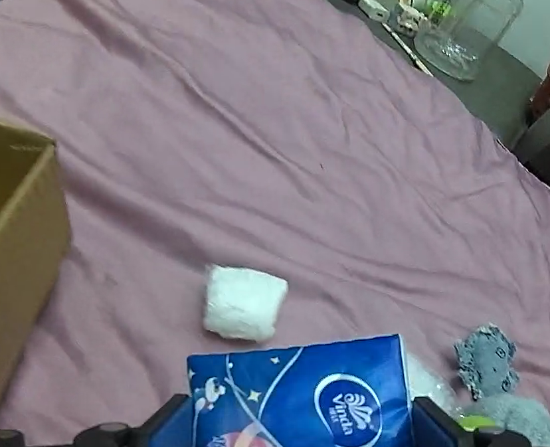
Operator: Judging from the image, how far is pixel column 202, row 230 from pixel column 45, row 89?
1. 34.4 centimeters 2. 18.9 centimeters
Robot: 2.
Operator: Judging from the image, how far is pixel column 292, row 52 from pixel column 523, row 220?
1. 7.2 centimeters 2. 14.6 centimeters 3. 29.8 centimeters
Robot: 3.
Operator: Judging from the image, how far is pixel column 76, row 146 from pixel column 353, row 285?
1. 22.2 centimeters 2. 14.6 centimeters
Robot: 1.
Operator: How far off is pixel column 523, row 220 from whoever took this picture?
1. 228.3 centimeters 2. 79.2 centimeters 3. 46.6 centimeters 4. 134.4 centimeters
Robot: 3.
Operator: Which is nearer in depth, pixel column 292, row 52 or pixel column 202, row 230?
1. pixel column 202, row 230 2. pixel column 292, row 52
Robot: 1.
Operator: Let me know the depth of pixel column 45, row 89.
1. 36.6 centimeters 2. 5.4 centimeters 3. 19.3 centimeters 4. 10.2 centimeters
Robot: 1.
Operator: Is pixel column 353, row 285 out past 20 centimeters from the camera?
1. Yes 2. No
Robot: 1.
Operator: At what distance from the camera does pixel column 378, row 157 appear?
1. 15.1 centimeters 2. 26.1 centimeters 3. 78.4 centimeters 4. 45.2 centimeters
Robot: 4.
